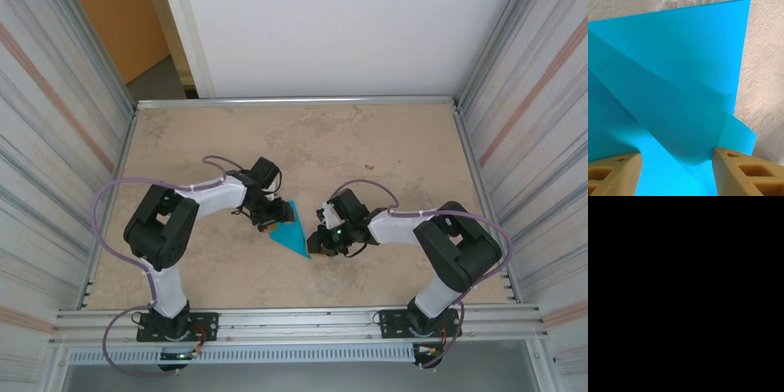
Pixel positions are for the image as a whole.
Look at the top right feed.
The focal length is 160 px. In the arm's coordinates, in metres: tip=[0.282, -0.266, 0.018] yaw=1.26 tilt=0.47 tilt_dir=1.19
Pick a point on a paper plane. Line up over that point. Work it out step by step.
Paper plane: pixel (666, 102)
Where the gripper would land: (673, 154)
Error right in the picture ≈ -0.003 m
Error up in the picture ≈ 0.035 m
Picture right, in the arm's axes = (cos(yaw), sin(yaw)) = (cos(1.26), sin(1.26)) = (0.306, 0.952)
Picture up, in the arm's axes = (-sin(yaw), cos(yaw)) = (-0.952, 0.306)
Move = error right · picture right + error up · picture up = -0.003 · (0.306, 0.952) + 0.035 · (-0.952, 0.306) = (-0.034, 0.008) m
New position = tip + move = (0.282, -0.266) + (-0.034, 0.008) = (0.248, -0.258) m
Distance to move = √((-0.034)² + 0.008²) = 0.035 m
Lined up before the move (within 0.02 m)? 0.035 ≥ 0.02, so no
